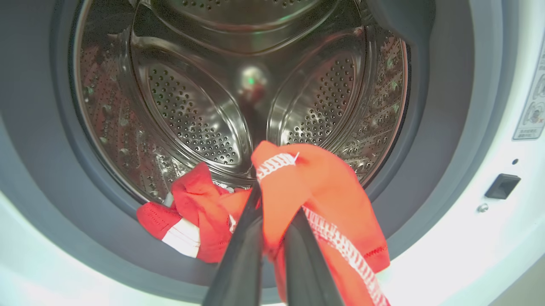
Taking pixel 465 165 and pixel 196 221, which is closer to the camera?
pixel 465 165

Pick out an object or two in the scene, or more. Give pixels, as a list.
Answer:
- red clothes (317, 186)

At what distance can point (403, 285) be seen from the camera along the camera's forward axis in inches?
7.88

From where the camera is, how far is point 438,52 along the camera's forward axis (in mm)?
154

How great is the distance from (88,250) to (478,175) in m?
0.30

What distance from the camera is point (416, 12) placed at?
152 millimetres

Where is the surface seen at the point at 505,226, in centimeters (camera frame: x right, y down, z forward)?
(18.8, 5.2, 15.9)

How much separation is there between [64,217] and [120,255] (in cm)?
5.1

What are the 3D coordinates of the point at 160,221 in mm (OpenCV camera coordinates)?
(-105, 56, 195)

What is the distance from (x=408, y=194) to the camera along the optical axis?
7.17 inches

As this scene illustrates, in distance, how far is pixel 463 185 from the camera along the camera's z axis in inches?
5.92

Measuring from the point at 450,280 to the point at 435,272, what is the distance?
0.02 m

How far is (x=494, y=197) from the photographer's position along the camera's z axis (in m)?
0.15

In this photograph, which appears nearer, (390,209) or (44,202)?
(44,202)

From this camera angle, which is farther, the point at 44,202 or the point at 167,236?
the point at 167,236

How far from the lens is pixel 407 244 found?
180mm

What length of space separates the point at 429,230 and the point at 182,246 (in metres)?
0.22

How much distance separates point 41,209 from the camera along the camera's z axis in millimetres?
137
